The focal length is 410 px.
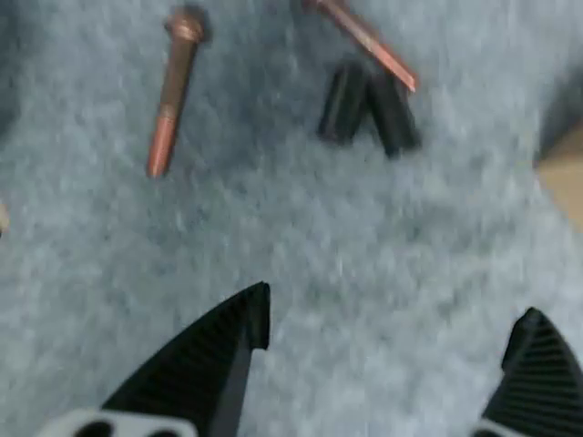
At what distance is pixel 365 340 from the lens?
0.200 metres

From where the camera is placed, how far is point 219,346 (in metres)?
0.099

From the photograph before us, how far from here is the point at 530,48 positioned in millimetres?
225

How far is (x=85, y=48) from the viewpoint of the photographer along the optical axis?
18.7 cm

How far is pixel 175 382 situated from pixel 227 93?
14.6 centimetres

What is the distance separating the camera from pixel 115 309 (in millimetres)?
182

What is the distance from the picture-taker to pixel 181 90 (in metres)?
0.187

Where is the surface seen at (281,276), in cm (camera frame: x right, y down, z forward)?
(-1.0, 2.7, 19.5)

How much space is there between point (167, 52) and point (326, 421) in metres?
0.189

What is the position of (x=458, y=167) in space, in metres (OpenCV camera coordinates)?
(0.081, -0.027, 0.215)

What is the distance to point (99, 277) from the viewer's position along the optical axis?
18.2 cm

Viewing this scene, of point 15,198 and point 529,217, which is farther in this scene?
point 529,217

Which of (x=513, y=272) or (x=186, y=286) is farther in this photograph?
(x=513, y=272)

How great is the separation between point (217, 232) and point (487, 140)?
0.487ft

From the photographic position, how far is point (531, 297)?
0.716 ft

